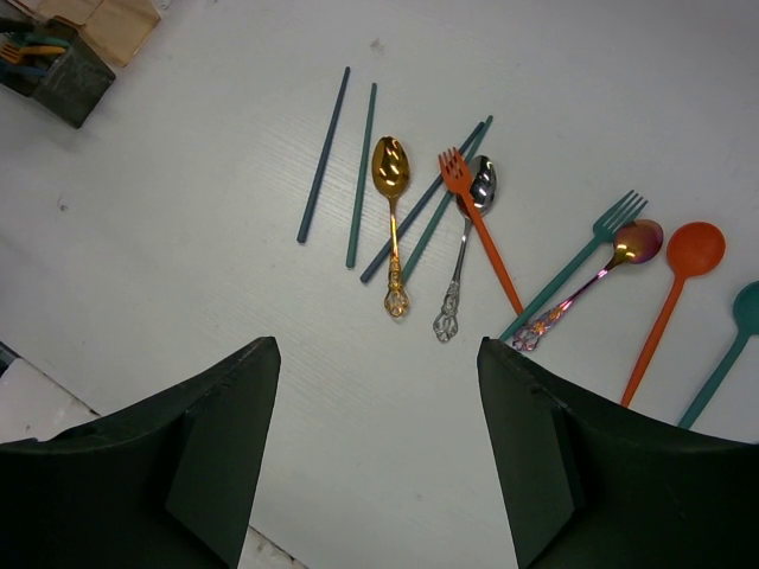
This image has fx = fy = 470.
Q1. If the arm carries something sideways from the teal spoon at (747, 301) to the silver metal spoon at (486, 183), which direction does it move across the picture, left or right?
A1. Left

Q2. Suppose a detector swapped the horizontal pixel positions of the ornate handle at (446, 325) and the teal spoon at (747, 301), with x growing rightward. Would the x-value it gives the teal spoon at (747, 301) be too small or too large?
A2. Too small

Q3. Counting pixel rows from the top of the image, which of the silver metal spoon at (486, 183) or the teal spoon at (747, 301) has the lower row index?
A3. The silver metal spoon

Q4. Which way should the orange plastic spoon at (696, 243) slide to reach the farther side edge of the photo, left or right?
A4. Left

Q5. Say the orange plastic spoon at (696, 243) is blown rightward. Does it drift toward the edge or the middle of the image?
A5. The edge

